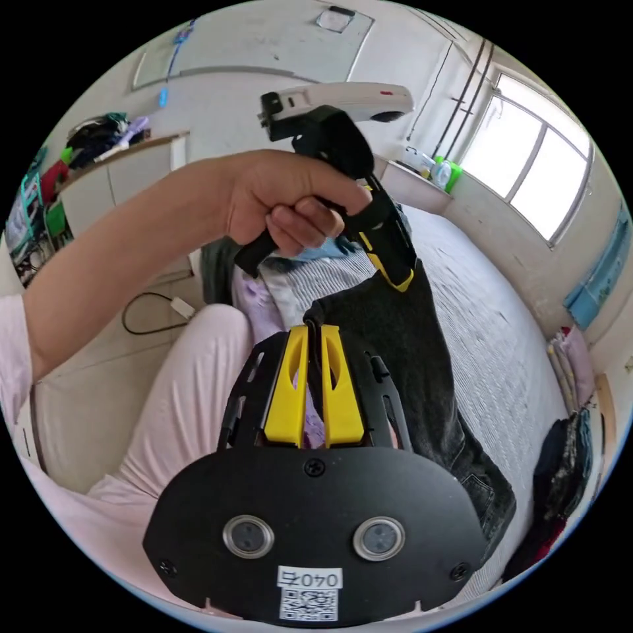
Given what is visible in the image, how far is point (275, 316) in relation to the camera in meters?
0.321

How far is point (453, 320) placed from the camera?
45.7 cm

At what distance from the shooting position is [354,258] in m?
0.460

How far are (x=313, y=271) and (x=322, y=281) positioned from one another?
0.104ft

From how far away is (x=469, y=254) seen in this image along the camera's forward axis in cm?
101.9

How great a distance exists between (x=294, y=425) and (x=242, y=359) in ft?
0.811

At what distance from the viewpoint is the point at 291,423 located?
2.44 inches

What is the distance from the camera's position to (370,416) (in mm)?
64

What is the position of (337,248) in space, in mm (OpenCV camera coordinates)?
(53, -190, 450)

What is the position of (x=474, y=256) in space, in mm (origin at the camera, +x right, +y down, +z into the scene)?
(1229, -515, 1070)

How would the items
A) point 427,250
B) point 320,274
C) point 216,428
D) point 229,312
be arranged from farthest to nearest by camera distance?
1. point 427,250
2. point 320,274
3. point 229,312
4. point 216,428

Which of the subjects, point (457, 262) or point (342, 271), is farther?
point (457, 262)

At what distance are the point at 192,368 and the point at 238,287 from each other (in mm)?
198

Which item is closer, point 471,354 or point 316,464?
point 316,464

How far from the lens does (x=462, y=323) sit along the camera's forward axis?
46.5 cm

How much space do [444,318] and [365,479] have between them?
0.531 m

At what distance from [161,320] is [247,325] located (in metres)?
0.798

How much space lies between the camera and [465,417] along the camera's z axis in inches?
10.67

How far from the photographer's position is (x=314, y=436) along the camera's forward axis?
0.223m

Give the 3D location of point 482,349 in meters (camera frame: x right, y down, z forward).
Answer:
(0.504, 0.083, 0.423)

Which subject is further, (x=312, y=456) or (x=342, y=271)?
(x=342, y=271)

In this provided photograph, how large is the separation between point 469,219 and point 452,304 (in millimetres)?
1906

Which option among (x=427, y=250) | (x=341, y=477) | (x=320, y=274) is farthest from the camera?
(x=427, y=250)
